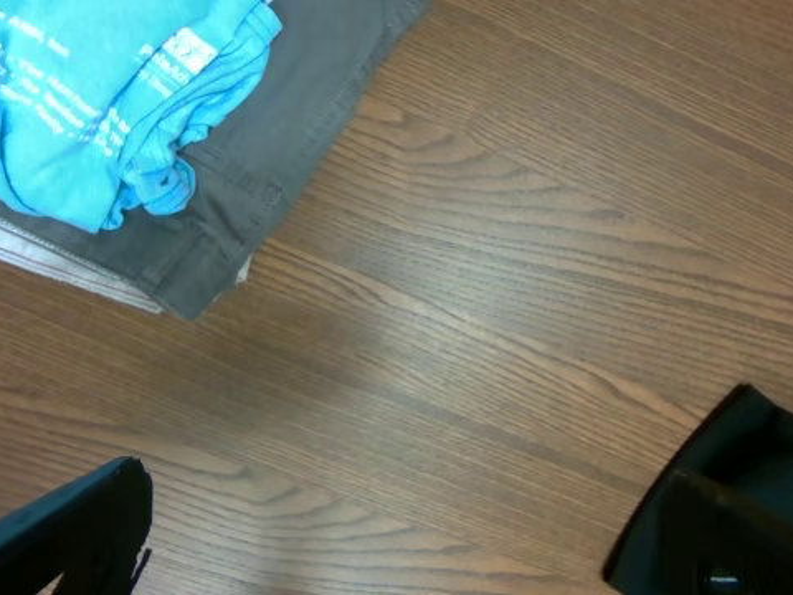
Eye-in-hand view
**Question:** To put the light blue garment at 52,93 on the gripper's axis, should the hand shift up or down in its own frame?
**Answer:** up

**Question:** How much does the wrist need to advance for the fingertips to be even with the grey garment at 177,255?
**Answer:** ~0.211 meters

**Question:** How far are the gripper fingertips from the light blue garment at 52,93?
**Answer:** ~0.294 meters

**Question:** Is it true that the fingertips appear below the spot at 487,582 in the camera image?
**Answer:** no

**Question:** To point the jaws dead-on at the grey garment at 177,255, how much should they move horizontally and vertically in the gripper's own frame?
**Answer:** left 0.130 meters / down 0.039 meters

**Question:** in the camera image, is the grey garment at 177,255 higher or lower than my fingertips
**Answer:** higher

